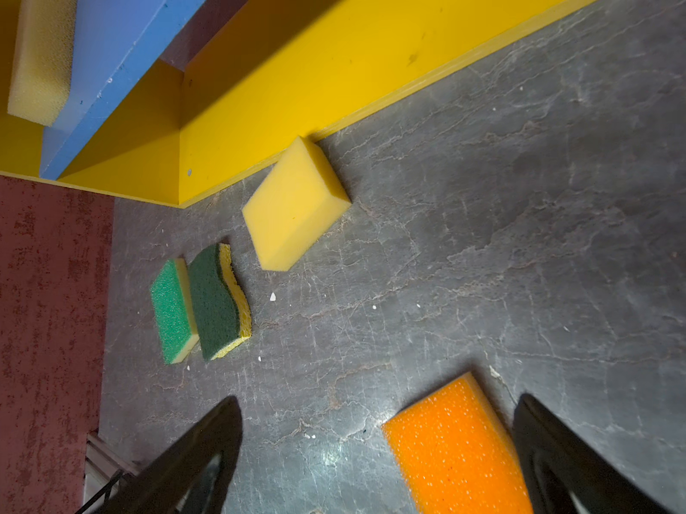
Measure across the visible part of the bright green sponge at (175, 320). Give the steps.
True size ~ 12.5 cm
Opposite edges: (165, 262), (183, 359)
Size in pixels = sqrt((183 - 165)**2 + (359 - 262)**2) = 99 px
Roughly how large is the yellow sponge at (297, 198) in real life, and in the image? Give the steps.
True size ~ 10.0 cm
Opposite edges: (253, 244), (330, 165)
Size in pixels = sqrt((330 - 253)**2 + (244 - 165)**2) = 110 px
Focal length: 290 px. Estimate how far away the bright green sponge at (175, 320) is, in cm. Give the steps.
Distance from the camera = focal length * true size / size in pixels = 290 * 12.5 / 99 = 36.6 cm
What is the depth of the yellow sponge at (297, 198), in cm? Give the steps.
Distance from the camera = focal length * true size / size in pixels = 290 * 10.0 / 110 = 26.4 cm
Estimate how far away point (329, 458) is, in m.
0.244
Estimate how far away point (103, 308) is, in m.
0.618
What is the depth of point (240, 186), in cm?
34.9
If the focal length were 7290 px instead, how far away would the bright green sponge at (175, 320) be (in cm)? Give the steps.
Distance from the camera = focal length * true size / size in pixels = 7290 * 12.5 / 99 = 920.5 cm
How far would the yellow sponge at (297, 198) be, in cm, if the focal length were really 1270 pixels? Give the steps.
Distance from the camera = focal length * true size / size in pixels = 1270 * 10.0 / 110 = 115.5 cm
